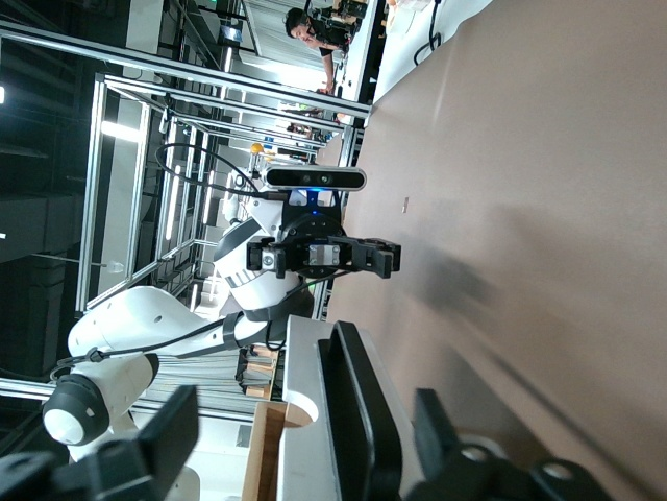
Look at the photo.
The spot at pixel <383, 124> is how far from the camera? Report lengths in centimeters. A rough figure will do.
114 cm.
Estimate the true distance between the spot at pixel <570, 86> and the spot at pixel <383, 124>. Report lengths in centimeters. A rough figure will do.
84 cm.
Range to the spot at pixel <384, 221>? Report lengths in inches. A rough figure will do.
36 in.
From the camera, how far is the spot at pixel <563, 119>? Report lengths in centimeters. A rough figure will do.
33 cm.
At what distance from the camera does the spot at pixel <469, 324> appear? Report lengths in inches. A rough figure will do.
17 in.
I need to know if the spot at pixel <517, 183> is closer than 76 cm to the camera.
Yes.
